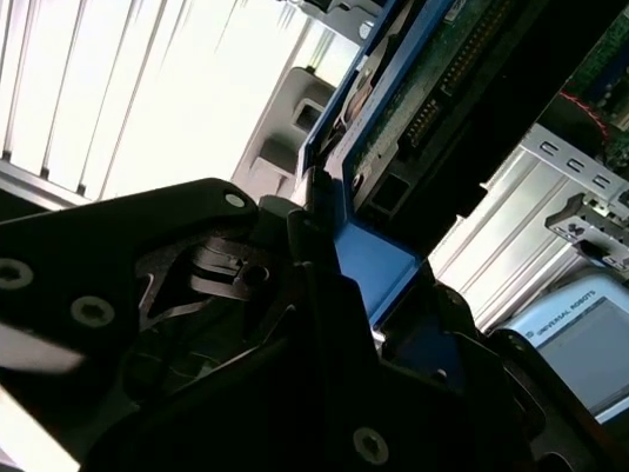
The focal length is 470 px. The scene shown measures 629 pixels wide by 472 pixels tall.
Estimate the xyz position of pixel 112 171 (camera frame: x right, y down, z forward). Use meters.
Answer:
(-0.214, -0.068, 0.497)

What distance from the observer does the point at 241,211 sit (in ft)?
0.35

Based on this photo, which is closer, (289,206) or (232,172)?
(289,206)

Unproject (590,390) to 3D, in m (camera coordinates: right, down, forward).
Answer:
(0.362, 0.202, 0.590)

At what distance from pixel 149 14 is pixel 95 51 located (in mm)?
64

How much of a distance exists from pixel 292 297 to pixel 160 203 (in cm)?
3.3

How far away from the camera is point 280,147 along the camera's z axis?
461 millimetres

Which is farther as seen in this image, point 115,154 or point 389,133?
point 115,154

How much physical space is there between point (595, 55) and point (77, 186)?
52.2cm

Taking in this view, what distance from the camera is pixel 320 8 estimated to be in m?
0.25

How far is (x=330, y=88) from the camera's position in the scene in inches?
17.09

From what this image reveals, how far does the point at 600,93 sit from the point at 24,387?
0.47m

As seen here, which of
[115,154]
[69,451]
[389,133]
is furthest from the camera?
[115,154]

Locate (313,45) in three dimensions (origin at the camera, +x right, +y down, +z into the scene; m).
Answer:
(-0.001, -0.171, 0.422)

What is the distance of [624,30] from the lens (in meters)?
0.38

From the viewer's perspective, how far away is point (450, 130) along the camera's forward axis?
120 mm

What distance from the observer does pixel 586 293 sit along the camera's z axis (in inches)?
19.87

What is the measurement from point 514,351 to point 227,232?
78mm

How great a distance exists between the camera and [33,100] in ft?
1.51

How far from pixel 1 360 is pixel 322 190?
0.10m

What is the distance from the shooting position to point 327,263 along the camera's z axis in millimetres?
105

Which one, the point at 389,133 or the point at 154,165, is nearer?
the point at 389,133

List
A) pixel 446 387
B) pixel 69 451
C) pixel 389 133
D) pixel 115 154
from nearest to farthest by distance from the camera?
1. pixel 69 451
2. pixel 446 387
3. pixel 389 133
4. pixel 115 154
